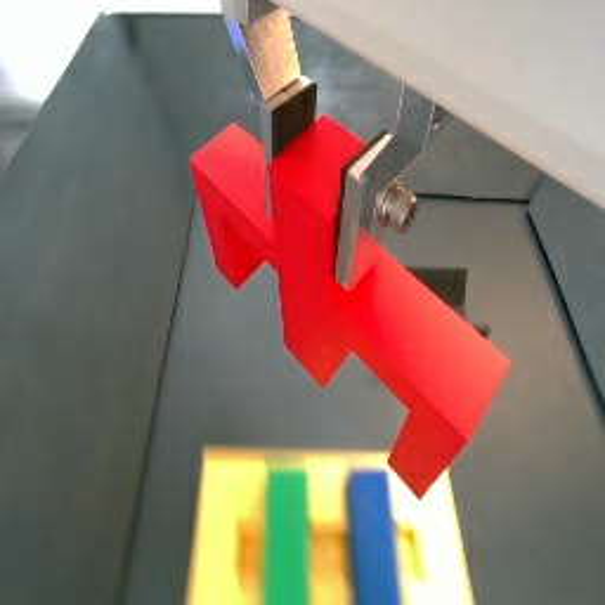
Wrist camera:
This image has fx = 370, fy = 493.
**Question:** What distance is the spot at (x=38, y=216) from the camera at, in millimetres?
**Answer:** 376 millimetres

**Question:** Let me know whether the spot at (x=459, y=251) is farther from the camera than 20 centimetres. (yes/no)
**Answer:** yes

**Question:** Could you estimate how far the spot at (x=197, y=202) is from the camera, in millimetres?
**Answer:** 592 millimetres

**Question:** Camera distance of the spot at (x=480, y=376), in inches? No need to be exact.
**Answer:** 5 inches

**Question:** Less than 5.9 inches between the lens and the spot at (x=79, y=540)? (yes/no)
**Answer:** no

